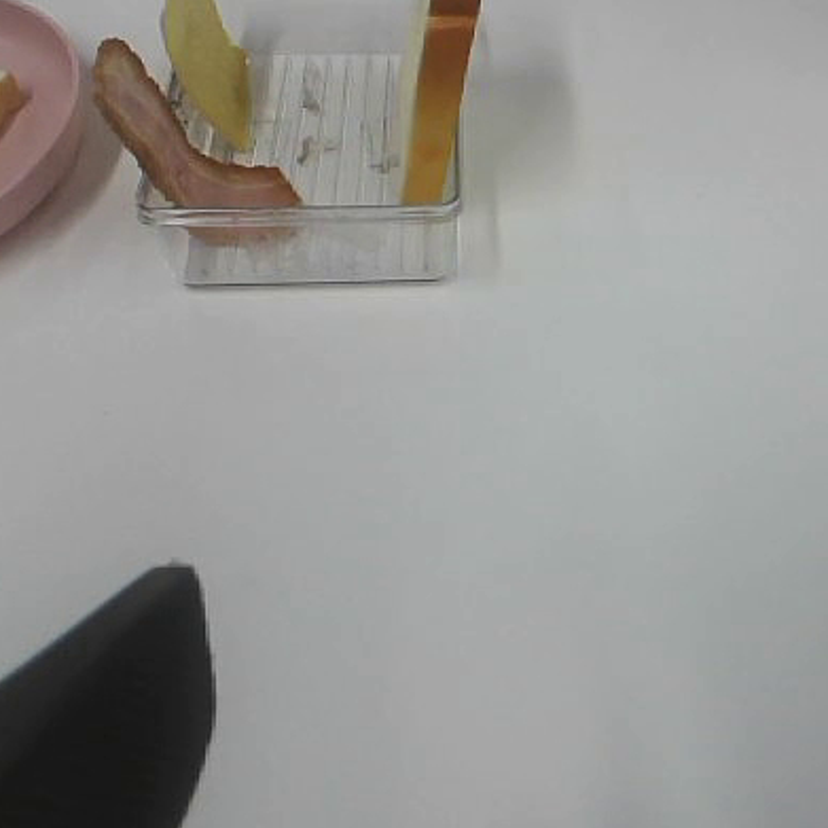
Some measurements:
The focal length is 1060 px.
> By how much should the gripper move forward to bring its tips level with the bacon strip in inches?
13.6
> How far do I shift left or right to line up with the bacon strip in inches?
5.2 left
